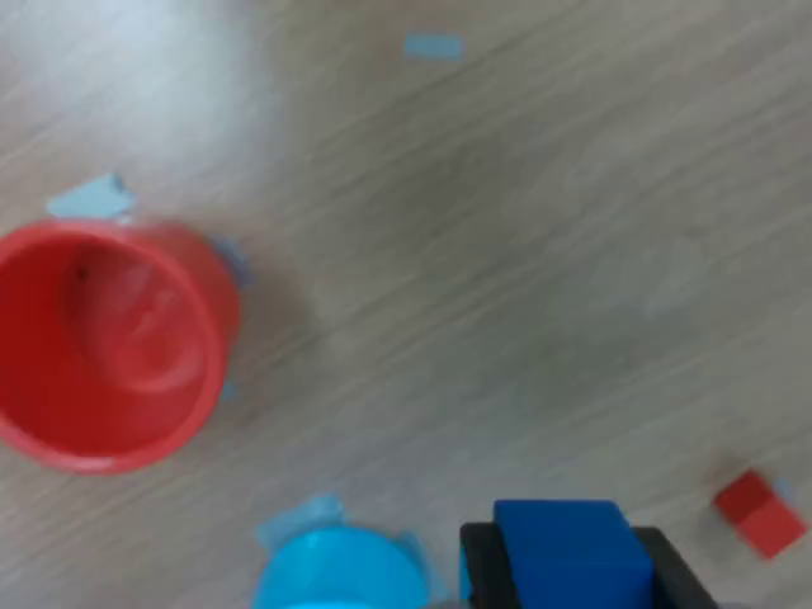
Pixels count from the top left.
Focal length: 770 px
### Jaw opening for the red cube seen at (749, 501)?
about 2.4cm

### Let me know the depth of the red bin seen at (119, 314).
about 34.0cm

